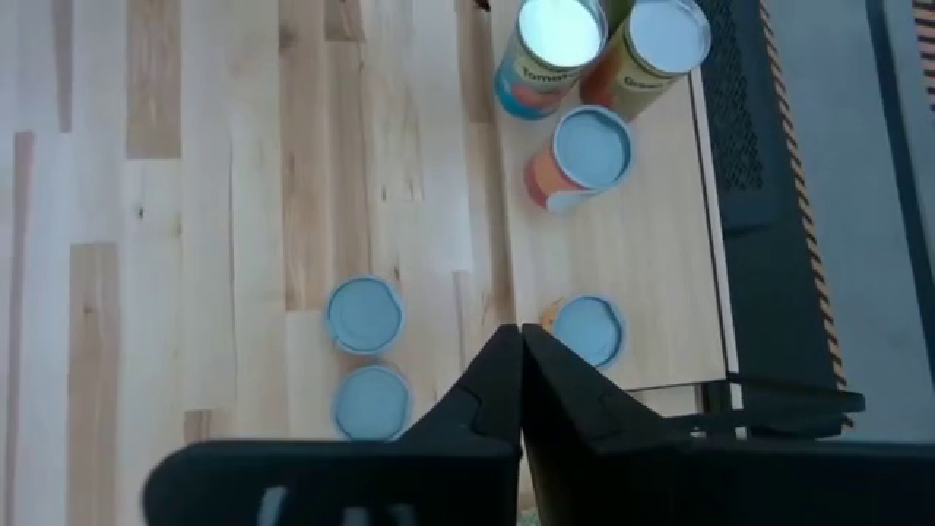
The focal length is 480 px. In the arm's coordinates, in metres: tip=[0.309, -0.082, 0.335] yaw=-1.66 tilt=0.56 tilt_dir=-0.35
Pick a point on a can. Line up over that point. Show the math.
Can: at (560, 31)
Where the gripper would land: (425, 354)
Error right in the picture ≈ 0.084 m
Error up in the picture ≈ 0.232 m
Picture right, in the arm's axes = (cos(yaw), sin(yaw)) = (cos(-1.66), sin(-1.66)) = (-0.089, -0.996)
Picture up, in the arm's axes = (-sin(yaw), cos(yaw)) = (0.996, -0.089)
Move = error right · picture right + error up · picture up = 0.084 · (-0.089, -0.996) + 0.232 · (0.996, -0.089) = (0.224, -0.104) m
Target = tip + move = (0.309, -0.082) + (0.224, -0.104) = (0.533, -0.186) m
Length of the move = √(0.224² + (-0.104)²) = 0.247 m
Lined up before moving (within 0.02 m)? 0.247 ≥ 0.02, so no
